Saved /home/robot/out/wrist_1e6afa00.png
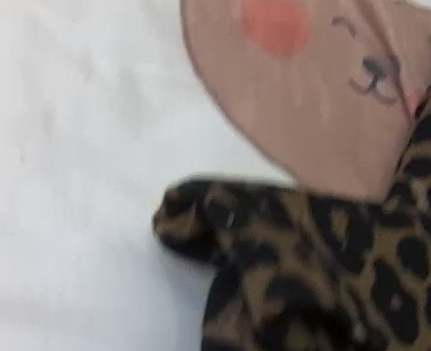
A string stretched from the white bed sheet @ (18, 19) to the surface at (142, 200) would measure 98 mm.
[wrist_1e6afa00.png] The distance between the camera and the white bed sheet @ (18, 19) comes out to 187 mm.
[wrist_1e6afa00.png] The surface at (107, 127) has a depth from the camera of 181 mm.
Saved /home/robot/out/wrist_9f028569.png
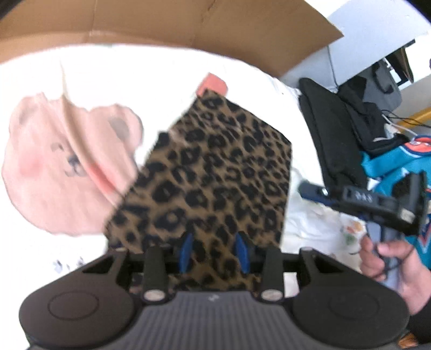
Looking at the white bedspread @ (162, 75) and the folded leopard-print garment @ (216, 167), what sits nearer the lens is the folded leopard-print garment.
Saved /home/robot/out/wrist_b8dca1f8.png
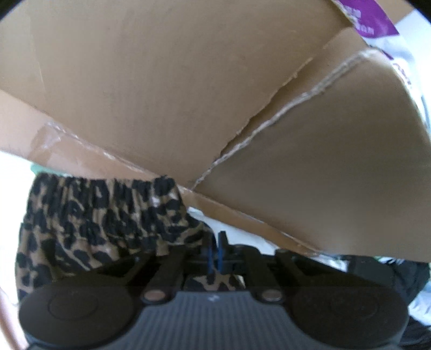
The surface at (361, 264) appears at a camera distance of 262 mm.
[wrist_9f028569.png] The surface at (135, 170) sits 209 mm from the camera.
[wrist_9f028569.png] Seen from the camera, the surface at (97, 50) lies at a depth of 219 mm.
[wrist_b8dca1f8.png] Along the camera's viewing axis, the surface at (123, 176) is 209 mm out.
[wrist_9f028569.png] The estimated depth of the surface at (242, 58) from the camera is 357 mm.
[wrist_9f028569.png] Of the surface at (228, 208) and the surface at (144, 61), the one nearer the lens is the surface at (228, 208).
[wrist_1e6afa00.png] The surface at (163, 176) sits 180 mm from the camera.
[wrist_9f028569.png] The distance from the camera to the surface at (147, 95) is 241 mm.
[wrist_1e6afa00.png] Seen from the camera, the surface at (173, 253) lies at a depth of 169 mm.
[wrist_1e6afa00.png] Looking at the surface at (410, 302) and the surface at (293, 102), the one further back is the surface at (293, 102).
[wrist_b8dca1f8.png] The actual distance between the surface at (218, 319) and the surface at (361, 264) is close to 350 mm.
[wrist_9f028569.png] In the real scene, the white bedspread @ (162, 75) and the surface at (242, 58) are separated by 203 mm, point to point.
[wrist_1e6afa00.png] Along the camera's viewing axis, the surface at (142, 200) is 174 mm out.
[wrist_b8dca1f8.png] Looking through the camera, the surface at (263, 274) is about 73 mm away.
